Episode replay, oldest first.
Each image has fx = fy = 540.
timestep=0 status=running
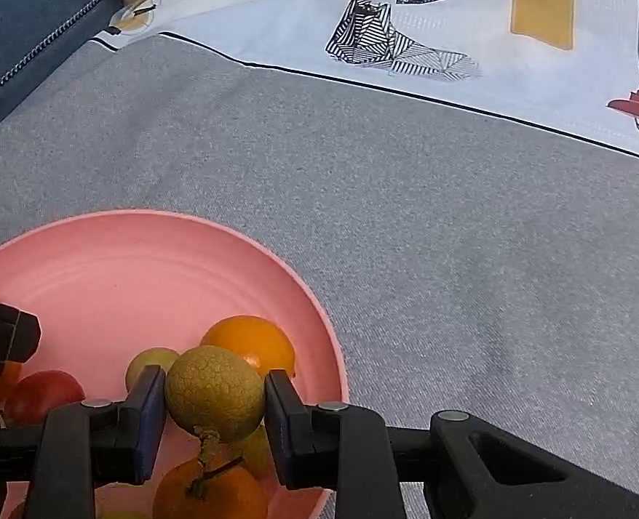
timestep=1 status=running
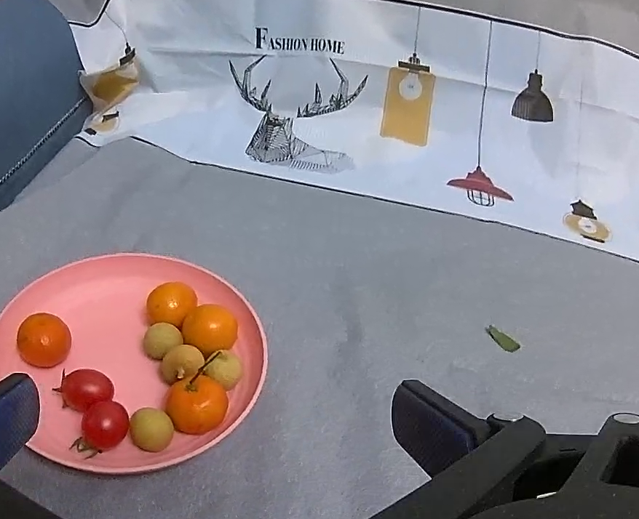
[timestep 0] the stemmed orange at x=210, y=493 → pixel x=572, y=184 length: 283 millimetres
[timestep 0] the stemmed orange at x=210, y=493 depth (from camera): 165 millimetres
